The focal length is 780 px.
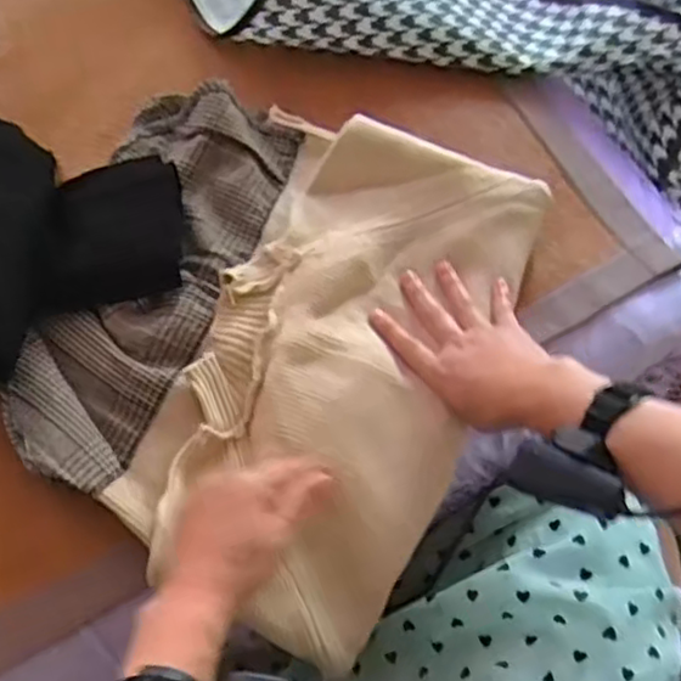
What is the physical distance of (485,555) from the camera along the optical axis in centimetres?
67.5

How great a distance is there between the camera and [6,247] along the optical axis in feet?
2.092

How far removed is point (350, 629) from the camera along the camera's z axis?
576 millimetres

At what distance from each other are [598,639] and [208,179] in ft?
1.576

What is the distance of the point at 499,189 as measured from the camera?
673 mm

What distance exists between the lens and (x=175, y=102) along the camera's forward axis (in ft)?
2.393

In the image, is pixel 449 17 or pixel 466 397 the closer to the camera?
pixel 466 397

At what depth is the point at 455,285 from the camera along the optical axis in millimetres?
665

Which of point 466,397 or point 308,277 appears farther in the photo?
point 308,277

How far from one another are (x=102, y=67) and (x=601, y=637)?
66.5cm

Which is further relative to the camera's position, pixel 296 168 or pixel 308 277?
pixel 296 168

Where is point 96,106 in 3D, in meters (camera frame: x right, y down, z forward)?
(-0.229, -0.216, 0.758)

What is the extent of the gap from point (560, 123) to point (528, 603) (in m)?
0.445

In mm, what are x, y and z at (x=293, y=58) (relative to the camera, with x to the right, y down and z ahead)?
(-45, -258, 767)

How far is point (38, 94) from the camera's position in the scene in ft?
2.494

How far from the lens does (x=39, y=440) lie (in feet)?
1.930

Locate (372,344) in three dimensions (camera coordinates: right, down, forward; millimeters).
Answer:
(25, 5, 632)

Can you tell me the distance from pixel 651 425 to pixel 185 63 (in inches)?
21.12

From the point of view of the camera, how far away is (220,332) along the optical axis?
0.627m

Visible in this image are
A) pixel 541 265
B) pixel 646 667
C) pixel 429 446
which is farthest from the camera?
pixel 541 265

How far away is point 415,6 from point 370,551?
48.7 centimetres

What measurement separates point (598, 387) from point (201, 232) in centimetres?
34.4

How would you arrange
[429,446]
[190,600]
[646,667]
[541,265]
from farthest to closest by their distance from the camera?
[541,265], [429,446], [646,667], [190,600]
